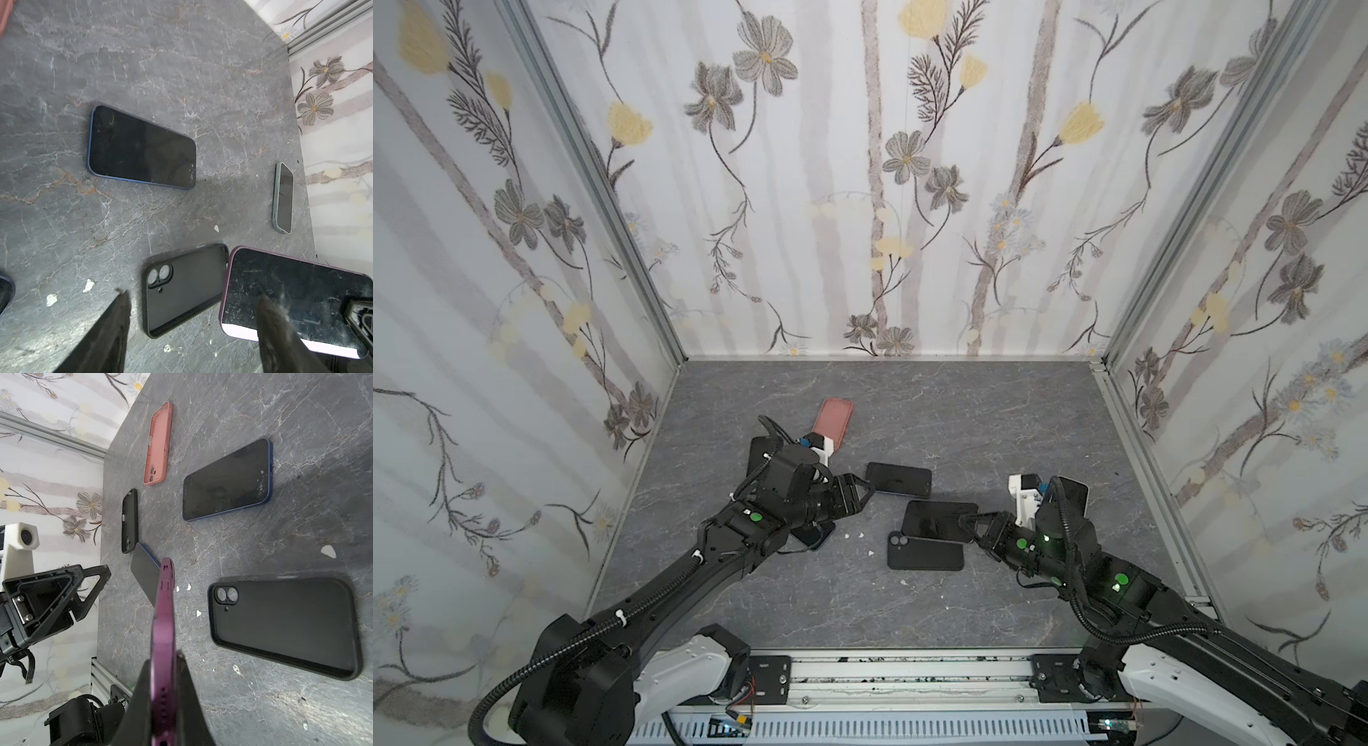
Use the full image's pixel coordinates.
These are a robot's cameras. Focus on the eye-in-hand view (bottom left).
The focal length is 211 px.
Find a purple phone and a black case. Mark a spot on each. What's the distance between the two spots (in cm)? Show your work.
Purple phone: pixel (163, 628), depth ≈ 7.5 cm
Black case: pixel (284, 628), depth ≈ 20.6 cm
Offset in the image plane ≈ 12.6 cm
Depth offset = 20.6 - 7.5 = 13.1 cm
Distance = sqrt(offset in the image plane^2 + depth offset^2) = sqrt(12.6^2 + 13.1^2) = 18.2 cm
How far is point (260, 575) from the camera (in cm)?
23.4
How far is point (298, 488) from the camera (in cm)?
20.8
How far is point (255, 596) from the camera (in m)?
0.235
